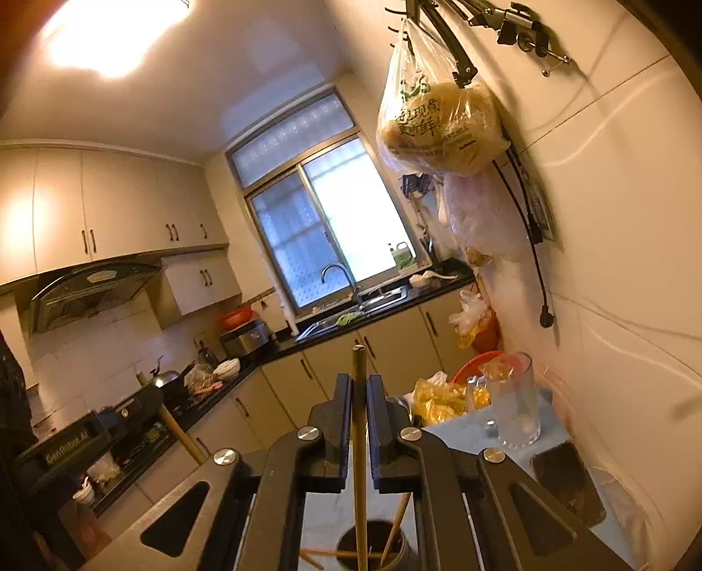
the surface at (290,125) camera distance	190.4 cm.
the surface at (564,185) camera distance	28.2 cm.
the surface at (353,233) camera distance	202.5 cm.
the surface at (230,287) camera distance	204.7 cm.
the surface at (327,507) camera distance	39.6 cm.
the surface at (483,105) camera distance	31.4 cm.
